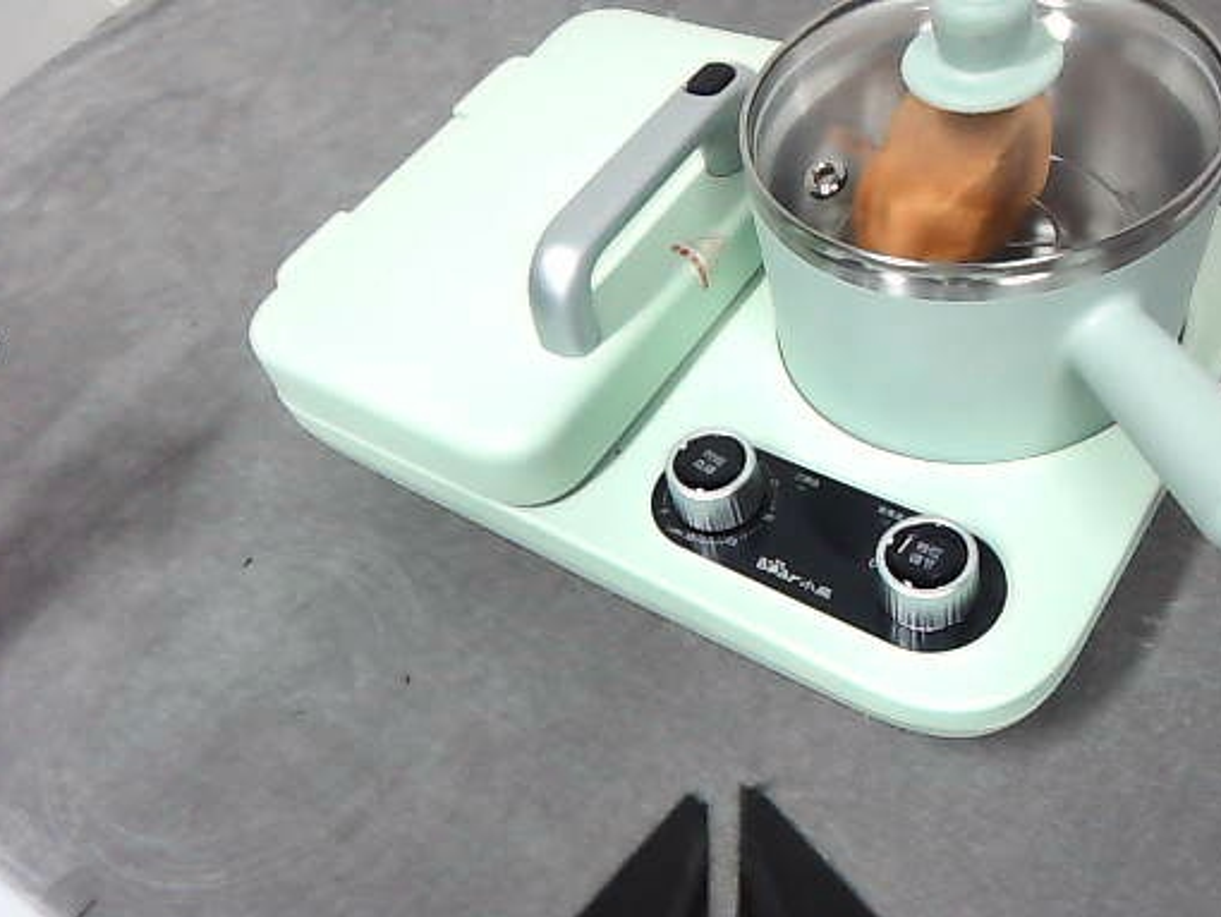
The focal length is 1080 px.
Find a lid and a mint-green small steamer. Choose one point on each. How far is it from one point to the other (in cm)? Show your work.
Lid: at (1143, 94), depth ≈ 36.6 cm
Mint-green small steamer: at (994, 360), depth ≈ 34.2 cm
Offset in the image plane ≈ 10.9 cm
Depth offset = 36.6 − 34.2 = 2.4 cm
Distance = √(offset in the image plane² + depth offset²) = √(10.9² + 2.4²) = 11.2 cm
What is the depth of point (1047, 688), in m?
0.348
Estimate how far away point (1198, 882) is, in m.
0.352
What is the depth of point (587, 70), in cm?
50.6
